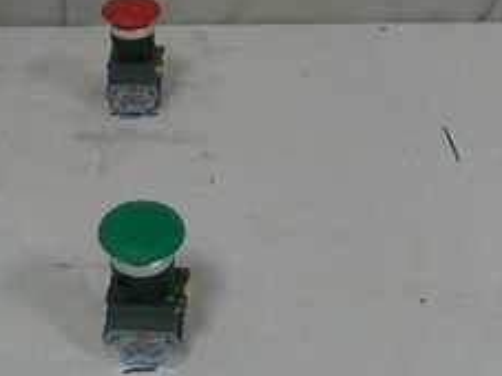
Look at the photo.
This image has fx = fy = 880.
Query: Suppose someone pokes the green-capped button located at (142, 231) so it slides right in the picture; does it go toward the centre or away from the centre of the frame?
Result: Toward the centre.
Query: By the rule that equal-sized things look smaller with distance, which of two equal-sized objects at these positions would seem largest, the green-capped button located at (142, 231) or the red-capped button located at (133, 9)?
Result: The green-capped button.
Query: Which way should the gripper drift, left or right, to steer clear of the green-capped button located at (142, 231)?
Result: Right.
Query: Treated as a south-up map, would the green-capped button located at (142, 231) lie to the north of the red-capped button located at (133, 9)?
Result: Yes.
Query: To get the red-capped button located at (133, 9) more centred, should the arm rotate the camera a bit right?
Result: No.
